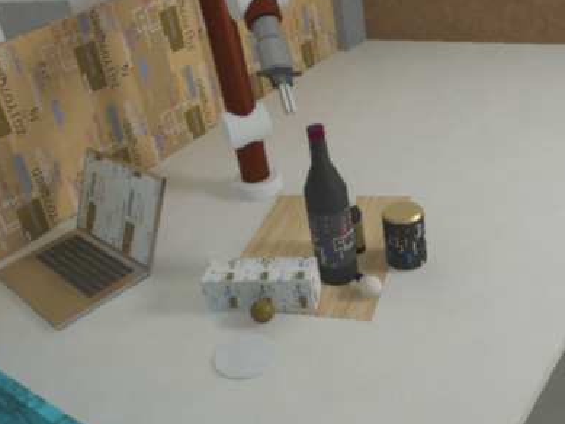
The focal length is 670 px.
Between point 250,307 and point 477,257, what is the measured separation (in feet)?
1.383

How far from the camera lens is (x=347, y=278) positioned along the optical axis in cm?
122.5

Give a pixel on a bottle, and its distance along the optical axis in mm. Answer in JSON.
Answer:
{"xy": [328, 214], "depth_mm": 1153}

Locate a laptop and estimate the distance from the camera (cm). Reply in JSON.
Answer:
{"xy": [95, 244], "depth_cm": 148.9}

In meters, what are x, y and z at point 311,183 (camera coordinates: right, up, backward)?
(0.049, 0.048, -1.144)

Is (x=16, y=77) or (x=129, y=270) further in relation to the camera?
(x=16, y=77)

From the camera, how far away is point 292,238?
1394 millimetres

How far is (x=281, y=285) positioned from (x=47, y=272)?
571 millimetres

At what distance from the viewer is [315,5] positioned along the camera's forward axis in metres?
2.296

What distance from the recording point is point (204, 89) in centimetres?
194.3

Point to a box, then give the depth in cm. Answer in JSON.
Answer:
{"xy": [262, 282], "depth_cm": 116.3}

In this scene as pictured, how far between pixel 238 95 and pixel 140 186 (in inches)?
11.88

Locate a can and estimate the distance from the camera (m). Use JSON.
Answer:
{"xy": [404, 235], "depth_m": 1.192}

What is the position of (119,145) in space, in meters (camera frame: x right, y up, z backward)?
(-0.430, 0.174, -1.734)

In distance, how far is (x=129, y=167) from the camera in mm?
1404

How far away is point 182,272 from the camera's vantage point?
1.355m

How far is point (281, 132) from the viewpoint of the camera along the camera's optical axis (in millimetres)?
1889

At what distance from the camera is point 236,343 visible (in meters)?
1.131

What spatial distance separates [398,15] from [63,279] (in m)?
1.566
